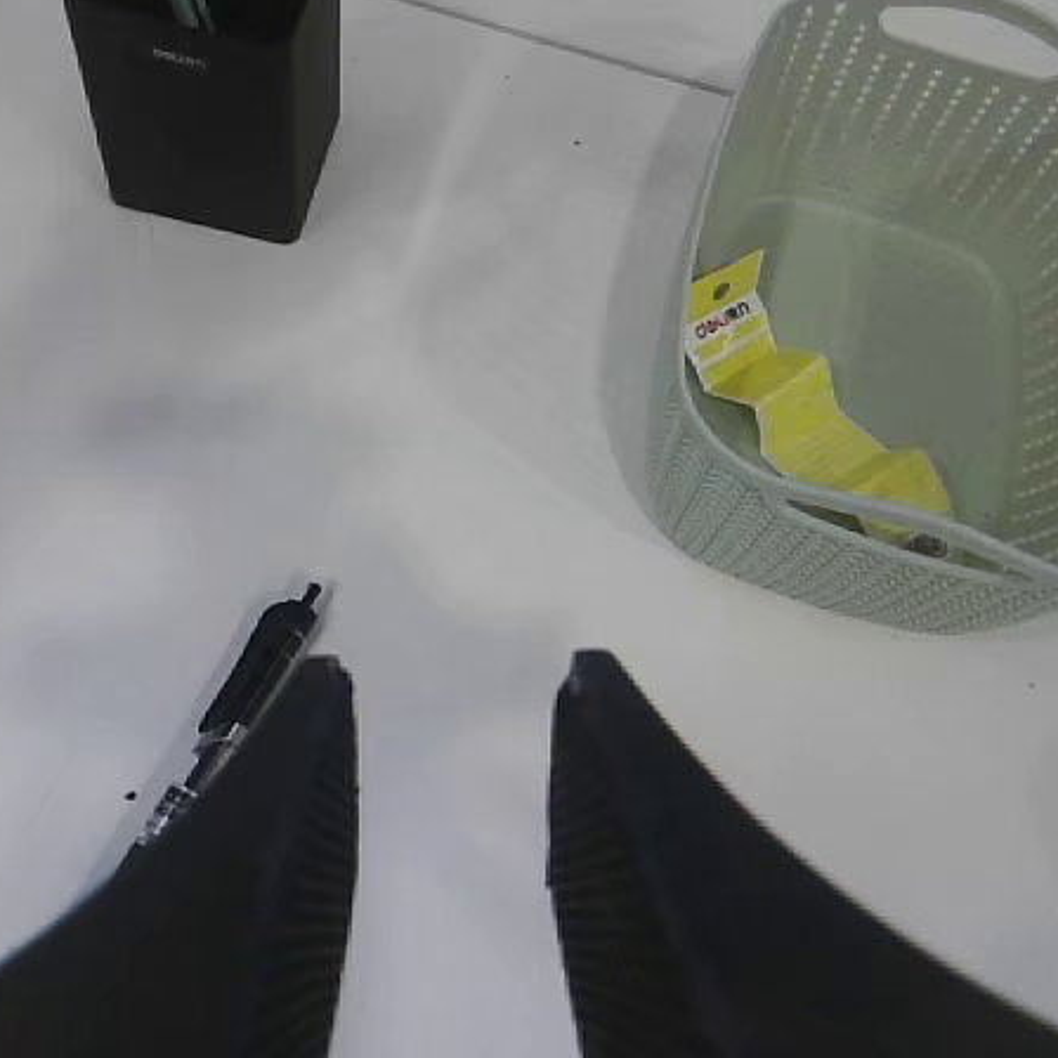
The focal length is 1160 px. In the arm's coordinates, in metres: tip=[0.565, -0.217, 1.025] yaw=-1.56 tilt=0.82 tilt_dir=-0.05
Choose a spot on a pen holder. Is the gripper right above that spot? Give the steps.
Pen holder: at (211, 123)
Spot straight below the gripper: (375, 849)
Error right in the picture ≈ -0.061 m
Error up in the picture ≈ 0.232 m
Picture right, in the arm's axes = (cos(yaw), sin(yaw)) = (cos(-1.56), sin(-1.56)) = (0.011, -1.000)
Picture up, in the arm's axes = (-sin(yaw), cos(yaw)) = (1.000, 0.011)
Move = error right · picture right + error up · picture up = -0.061 · (0.011, -1.000) + 0.232 · (1.000, 0.011) = (0.231, 0.064) m
Goal = tip + move = (0.565, -0.217) + (0.231, 0.064) = (0.796, -0.153) m
Distance to move = √(0.231² + 0.064²) = 0.240 m
Lined up (within 0.02 m)? 0.240 ≥ 0.02, so no
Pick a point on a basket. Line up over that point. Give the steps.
Basket: at (978, 230)
Spot straight below the gripper: (375, 849)
Error right in the picture ≈ 0.238 m
Error up in the picture ≈ 0.233 m
Picture right, in the arm's axes = (cos(yaw), sin(yaw)) = (cos(-1.56), sin(-1.56)) = (0.011, -1.000)
Picture up, in the arm's axes = (-sin(yaw), cos(yaw)) = (1.000, 0.011)
Move = error right · picture right + error up · picture up = 0.238 · (0.011, -1.000) + 0.233 · (1.000, 0.011) = (0.236, -0.235) m
Goal = tip + move = (0.565, -0.217) + (0.236, -0.235) = (0.801, -0.452) m
Distance to move = √(0.236² + (-0.235)²) = 0.333 m
Lined up before the move (within 0.02 m)? 0.333 ≥ 0.02, so no
